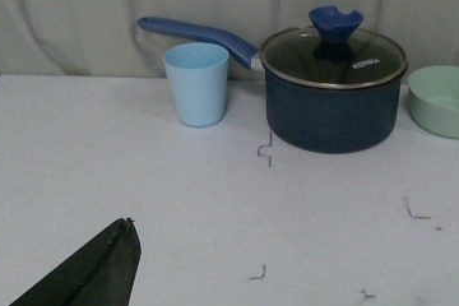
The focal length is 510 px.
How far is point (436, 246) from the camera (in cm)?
46.2
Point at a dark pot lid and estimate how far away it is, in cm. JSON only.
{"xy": [369, 59], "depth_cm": 57.4}
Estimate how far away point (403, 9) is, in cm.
64.1
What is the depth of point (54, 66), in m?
0.724
